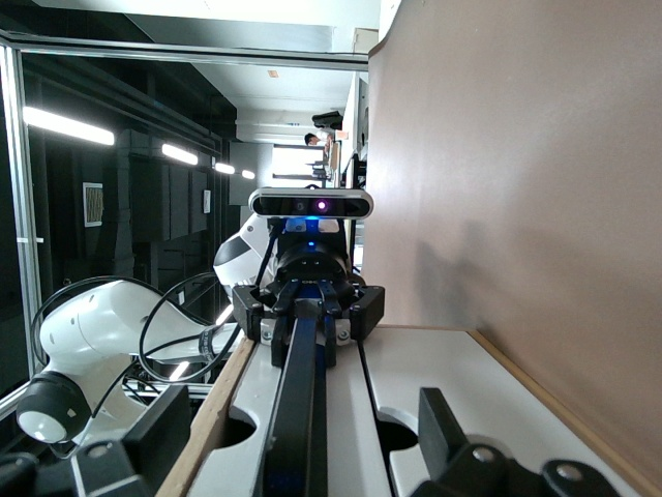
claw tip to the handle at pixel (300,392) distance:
3 millimetres
